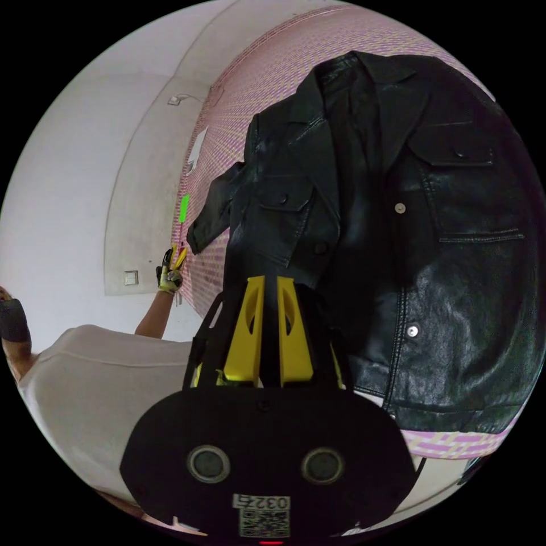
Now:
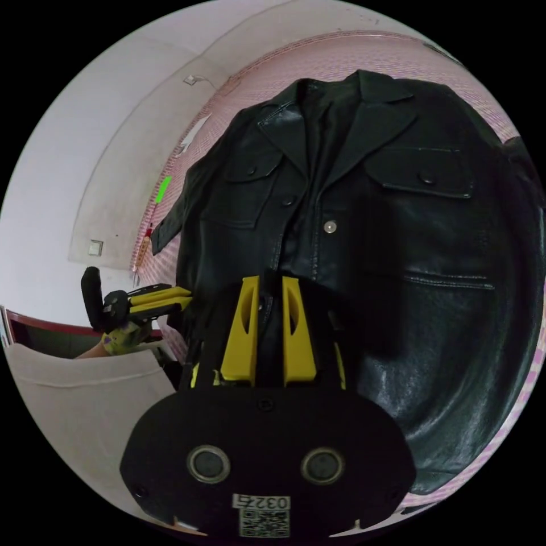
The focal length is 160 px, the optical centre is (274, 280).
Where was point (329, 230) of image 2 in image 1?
[400, 211]
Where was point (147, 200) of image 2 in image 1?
[171, 222]
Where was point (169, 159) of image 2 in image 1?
[181, 179]
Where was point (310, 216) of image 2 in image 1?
[378, 199]
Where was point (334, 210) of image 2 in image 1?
[399, 191]
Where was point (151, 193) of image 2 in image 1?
[173, 214]
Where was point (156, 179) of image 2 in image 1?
[174, 201]
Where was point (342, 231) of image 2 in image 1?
[411, 209]
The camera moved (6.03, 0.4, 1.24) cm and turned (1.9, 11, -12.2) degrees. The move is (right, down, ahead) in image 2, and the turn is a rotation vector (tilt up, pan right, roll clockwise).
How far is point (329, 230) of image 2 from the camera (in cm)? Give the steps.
In image 1: (400, 211)
Lens distortion: too large to triangulate
Depth ~ 12.9 cm
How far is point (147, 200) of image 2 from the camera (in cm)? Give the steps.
In image 1: (171, 222)
Lens distortion: too large to triangulate
Depth ~ 74.6 cm
